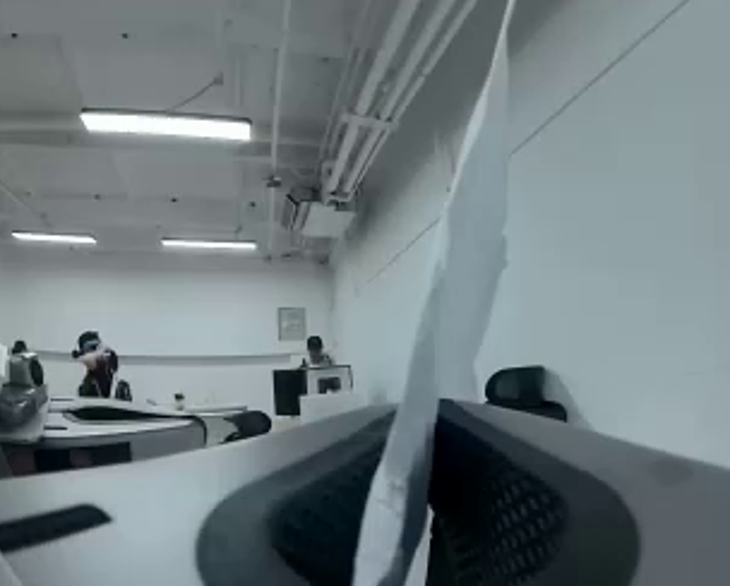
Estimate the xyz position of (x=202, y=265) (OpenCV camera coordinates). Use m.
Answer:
(-2.907, -0.434, 6.413)

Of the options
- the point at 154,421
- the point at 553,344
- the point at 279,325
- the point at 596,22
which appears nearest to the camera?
the point at 154,421

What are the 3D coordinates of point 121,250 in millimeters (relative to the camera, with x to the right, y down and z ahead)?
(-4445, -623, 6165)

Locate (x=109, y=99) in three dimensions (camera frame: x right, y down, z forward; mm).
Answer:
(-2630, -1785, 3019)

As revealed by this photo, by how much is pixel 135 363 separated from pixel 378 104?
19.921ft

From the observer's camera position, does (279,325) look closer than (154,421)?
No

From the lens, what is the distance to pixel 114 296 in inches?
238.76

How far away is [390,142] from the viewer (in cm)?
341.9

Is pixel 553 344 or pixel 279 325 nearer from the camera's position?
pixel 553 344

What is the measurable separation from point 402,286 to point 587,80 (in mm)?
2379

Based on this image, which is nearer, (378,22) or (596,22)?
(596,22)

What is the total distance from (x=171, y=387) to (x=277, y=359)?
1864 millimetres

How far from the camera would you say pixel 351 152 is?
278.9 cm

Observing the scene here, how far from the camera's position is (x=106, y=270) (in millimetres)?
6102

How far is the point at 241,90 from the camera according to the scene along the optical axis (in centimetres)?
308.8

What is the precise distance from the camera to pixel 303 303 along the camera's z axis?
6638 mm

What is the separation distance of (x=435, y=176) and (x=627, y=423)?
77.88 inches

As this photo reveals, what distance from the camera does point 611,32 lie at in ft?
2.964

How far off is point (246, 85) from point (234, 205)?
237.6 centimetres

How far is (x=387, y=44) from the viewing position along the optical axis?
155.6 cm

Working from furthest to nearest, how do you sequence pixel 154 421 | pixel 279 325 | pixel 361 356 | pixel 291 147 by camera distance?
pixel 279 325 > pixel 361 356 > pixel 291 147 > pixel 154 421

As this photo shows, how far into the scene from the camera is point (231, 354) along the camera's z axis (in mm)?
6269

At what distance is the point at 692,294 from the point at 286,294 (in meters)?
6.264
